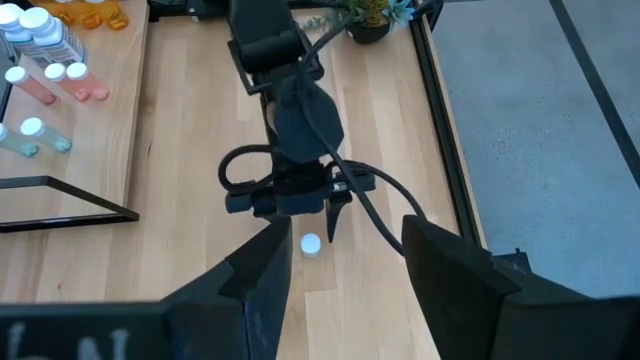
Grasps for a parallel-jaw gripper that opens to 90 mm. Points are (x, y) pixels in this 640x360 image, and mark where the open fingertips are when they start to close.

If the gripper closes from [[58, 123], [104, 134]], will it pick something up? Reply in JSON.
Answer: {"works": false, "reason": "slips"}

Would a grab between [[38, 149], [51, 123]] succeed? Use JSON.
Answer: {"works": true}

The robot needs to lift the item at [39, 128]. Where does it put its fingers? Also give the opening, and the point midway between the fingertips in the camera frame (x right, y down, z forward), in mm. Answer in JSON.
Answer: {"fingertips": [[36, 149], [61, 124]], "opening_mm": 46, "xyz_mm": [-382, -59, 450]}

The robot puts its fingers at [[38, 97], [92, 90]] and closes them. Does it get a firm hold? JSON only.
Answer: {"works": false, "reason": "blocked"}

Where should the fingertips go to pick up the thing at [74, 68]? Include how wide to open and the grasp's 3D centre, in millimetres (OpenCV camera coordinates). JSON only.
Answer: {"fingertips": [[48, 85], [108, 81]], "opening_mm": 89, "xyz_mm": [-363, -144, 480]}

